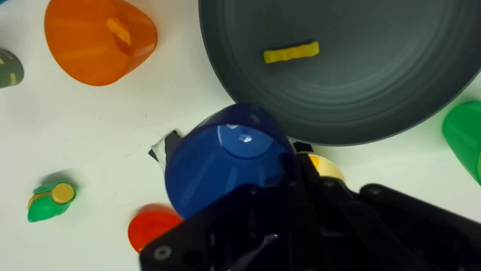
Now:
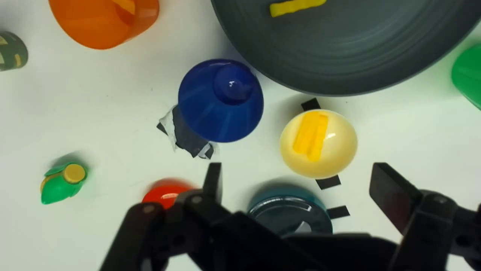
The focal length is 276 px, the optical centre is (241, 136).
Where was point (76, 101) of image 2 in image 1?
[69, 122]
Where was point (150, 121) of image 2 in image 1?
[142, 147]
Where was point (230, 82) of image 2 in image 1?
moved
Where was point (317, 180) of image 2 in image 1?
hidden
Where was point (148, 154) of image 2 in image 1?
[138, 178]
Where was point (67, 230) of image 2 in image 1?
[53, 243]
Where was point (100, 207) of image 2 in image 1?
[87, 224]
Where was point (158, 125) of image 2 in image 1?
[150, 152]
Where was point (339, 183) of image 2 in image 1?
hidden
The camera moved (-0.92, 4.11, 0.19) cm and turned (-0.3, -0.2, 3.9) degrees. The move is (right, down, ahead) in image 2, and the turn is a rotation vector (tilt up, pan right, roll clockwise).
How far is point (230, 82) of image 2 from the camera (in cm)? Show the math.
In image 1: it moved, so can't triangulate
Depth ≈ 26.2 cm
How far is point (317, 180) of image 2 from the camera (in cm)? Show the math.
In image 1: hidden, so can't triangulate
Depth ≈ 35.6 cm
